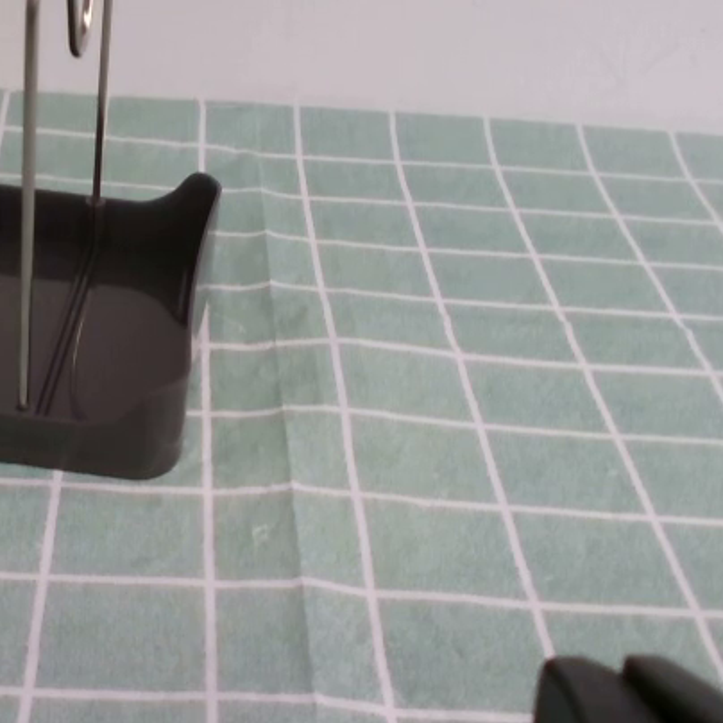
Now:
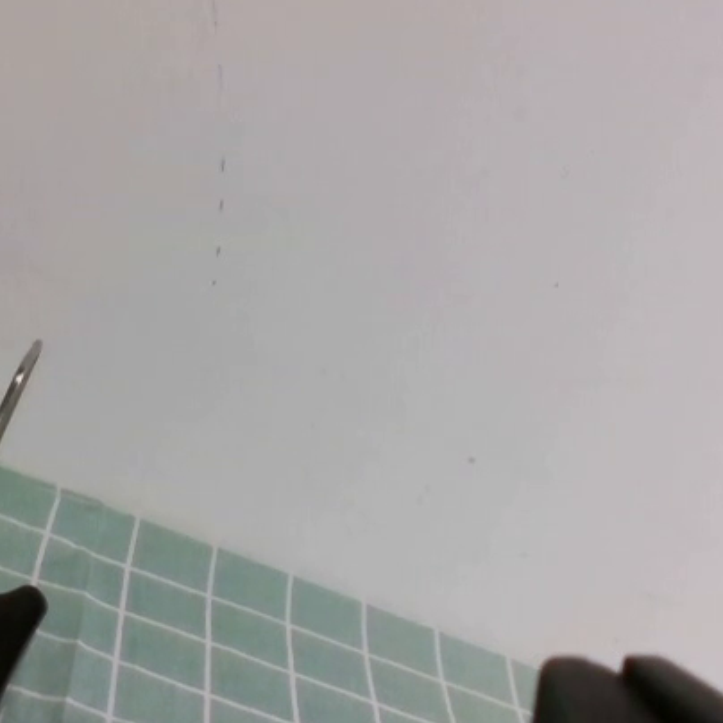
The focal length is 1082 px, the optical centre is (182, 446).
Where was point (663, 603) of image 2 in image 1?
out of view
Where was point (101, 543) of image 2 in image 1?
[262, 140]
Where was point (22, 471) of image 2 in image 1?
[155, 96]
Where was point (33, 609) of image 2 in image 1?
[206, 193]
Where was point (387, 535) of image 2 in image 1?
[589, 34]
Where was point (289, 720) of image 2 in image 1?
[522, 252]
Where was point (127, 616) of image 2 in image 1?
[313, 200]
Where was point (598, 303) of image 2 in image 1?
out of view
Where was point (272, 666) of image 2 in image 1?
[490, 209]
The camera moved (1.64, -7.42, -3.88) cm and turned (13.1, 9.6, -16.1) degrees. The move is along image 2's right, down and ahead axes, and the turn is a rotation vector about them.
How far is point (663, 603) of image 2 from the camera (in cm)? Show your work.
In image 1: out of view, so can't triangulate
Estimated depth ≈ 62.0 cm
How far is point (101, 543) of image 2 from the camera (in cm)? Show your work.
In image 1: (262, 140)
Lens distortion: small
With the camera's turn undone = (262, 140) rotated by (-13.1, -9.6, 16.1) degrees = (127, 401)
Shift in y = 401 − 543 = -142 px
Pixels from centre = 401 − 446 = -45 px
Depth = (focal length × move down − pixels from centre × move ahead) / shift = (1082 × (-7.42) − (-45) × (-3.88)) / (-142) = (-8028.44 − 174.6) / (-142) = -8203.04 / (-142) = 57.8 cm
